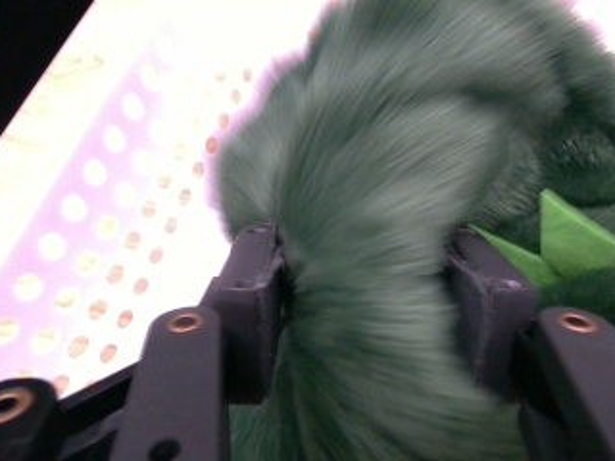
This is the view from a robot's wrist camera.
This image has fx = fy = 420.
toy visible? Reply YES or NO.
YES
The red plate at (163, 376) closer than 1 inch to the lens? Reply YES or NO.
can't see any red plate
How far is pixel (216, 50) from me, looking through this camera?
about 7.7 inches
